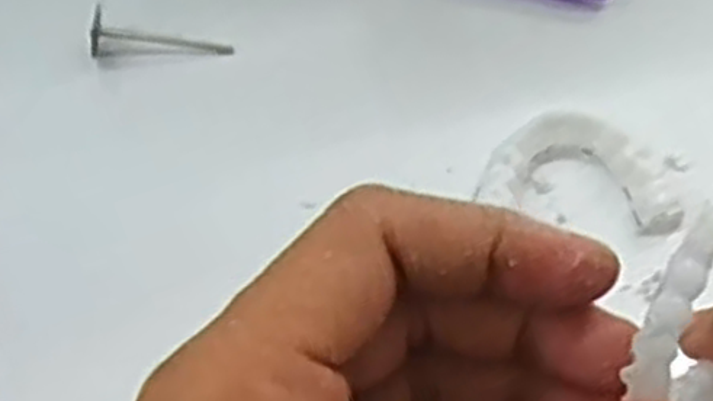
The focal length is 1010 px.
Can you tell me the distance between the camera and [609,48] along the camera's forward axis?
34.3 cm

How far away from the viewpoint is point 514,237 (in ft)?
0.617

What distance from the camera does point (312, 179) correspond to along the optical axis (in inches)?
13.93

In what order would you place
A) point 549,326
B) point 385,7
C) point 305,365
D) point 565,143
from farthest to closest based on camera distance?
1. point 385,7
2. point 565,143
3. point 549,326
4. point 305,365

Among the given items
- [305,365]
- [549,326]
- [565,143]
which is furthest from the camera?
[565,143]

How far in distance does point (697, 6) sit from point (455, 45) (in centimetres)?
8.7

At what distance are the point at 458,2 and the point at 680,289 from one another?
18.7cm

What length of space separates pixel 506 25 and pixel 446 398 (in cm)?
16.8

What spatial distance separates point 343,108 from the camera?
1.160 ft

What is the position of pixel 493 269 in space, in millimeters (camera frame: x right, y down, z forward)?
(26, 13, 189)

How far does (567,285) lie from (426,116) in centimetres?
17.1

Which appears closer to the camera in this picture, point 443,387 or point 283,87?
point 443,387

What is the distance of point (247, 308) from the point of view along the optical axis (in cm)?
18.0

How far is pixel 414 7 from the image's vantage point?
34.9cm

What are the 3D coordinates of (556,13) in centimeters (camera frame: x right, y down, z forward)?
(6.9, -6.5, 34.3)

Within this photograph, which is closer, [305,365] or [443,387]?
[305,365]

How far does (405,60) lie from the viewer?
1.155ft

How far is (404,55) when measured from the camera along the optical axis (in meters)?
0.352

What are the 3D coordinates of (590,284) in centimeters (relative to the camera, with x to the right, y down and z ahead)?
(4.5, 1.6, 19.0)

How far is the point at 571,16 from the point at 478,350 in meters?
0.174

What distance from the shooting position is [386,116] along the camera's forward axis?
354 mm

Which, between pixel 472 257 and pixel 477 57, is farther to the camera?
pixel 477 57

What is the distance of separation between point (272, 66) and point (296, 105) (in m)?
0.016
